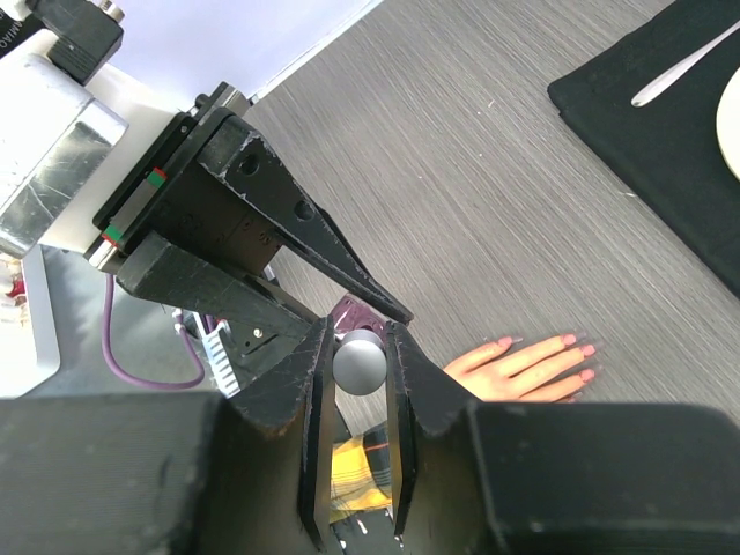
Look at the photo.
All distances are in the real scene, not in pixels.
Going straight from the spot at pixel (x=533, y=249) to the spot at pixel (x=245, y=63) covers 50.4 centimetres.
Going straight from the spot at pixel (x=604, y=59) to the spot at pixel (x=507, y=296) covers 27.5 centimetres.
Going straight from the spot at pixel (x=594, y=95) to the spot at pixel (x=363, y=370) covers 46.5 centimetres.
